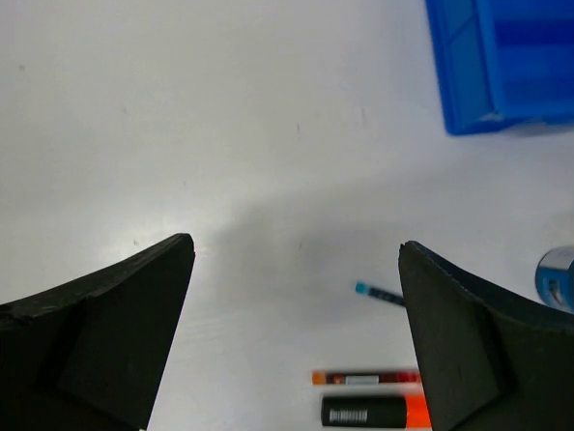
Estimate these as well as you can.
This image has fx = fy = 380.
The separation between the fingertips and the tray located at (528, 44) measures 38 centimetres.
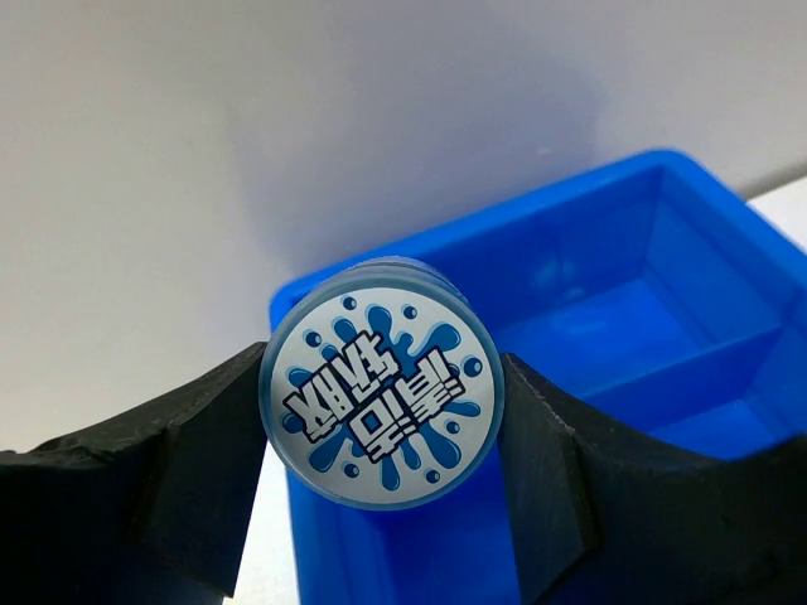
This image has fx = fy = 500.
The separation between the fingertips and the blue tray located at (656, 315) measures 17 centimetres.
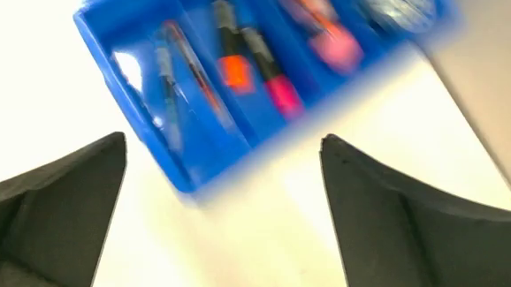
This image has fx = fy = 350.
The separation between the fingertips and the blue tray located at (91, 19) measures 24 centimetres.
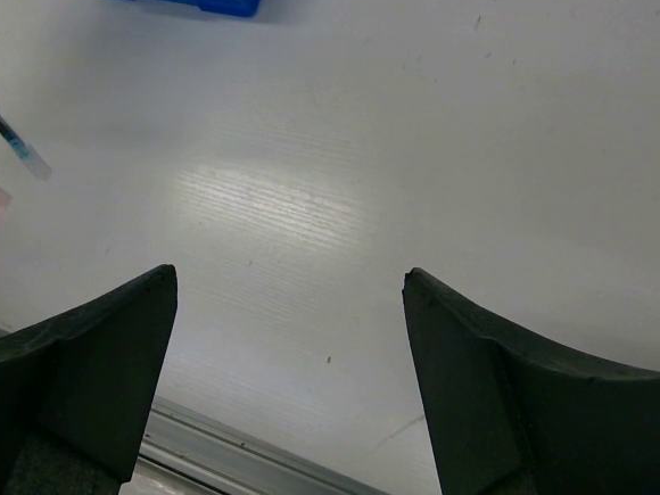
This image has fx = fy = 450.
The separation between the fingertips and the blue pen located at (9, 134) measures 45 centimetres.
